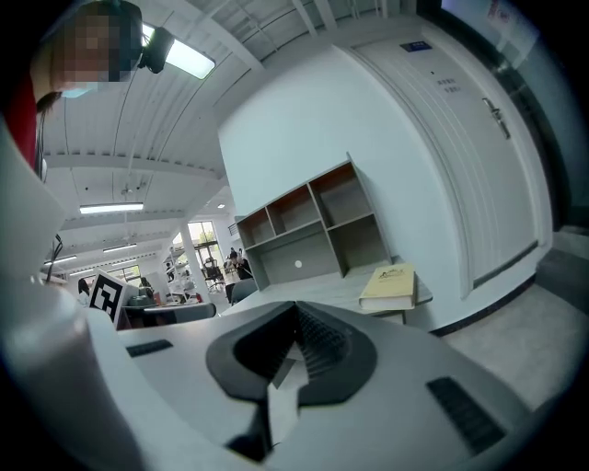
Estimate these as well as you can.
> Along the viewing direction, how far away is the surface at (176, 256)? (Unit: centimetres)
320.5 cm
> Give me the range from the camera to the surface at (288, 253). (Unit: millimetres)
920 mm
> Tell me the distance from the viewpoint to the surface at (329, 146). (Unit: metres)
0.729 m
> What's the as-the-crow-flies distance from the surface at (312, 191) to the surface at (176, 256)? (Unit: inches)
171.6 in
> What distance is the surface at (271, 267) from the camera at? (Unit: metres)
0.993 m
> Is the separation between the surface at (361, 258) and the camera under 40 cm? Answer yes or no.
no
